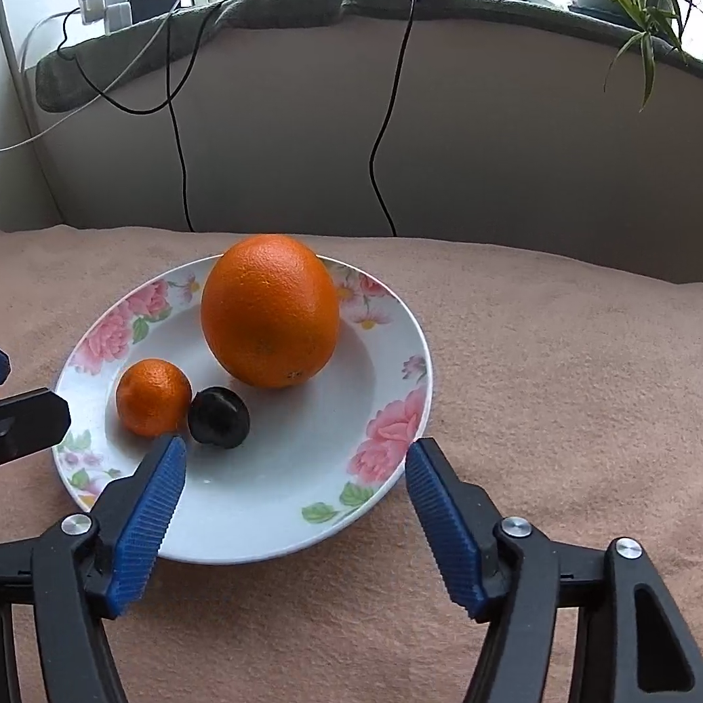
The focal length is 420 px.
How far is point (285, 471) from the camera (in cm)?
17.1
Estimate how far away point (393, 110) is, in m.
0.347
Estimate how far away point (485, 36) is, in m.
0.275
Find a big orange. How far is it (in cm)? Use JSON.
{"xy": [268, 313], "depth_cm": 17.0}
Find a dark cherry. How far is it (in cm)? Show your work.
Pixel: (219, 420)
Edge pixels: (188, 410), (249, 423)
Apparent span = √((249 − 188)² + (423 − 410)²) = 62 px
Real span ≈ 2.7 cm
Distance = focal length × real span / apparent span = 420 × 2.7 / 62 = 18.3 cm
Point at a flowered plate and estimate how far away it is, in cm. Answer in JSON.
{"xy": [321, 453], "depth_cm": 17.2}
